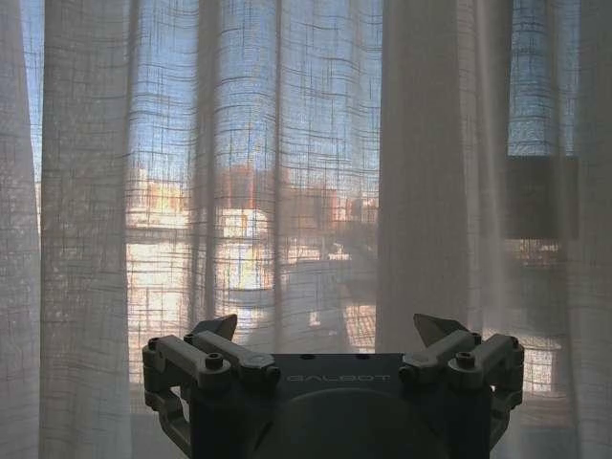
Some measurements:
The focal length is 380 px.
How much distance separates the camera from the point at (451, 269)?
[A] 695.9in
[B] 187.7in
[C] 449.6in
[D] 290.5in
B
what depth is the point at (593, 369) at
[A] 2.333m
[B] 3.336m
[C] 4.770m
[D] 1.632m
C
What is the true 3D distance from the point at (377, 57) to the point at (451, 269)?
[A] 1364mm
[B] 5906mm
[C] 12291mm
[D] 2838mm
D
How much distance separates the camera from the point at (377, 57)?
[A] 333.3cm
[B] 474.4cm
B
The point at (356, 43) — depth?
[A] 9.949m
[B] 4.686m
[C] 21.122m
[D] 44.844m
B
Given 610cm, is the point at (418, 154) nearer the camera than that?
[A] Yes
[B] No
A
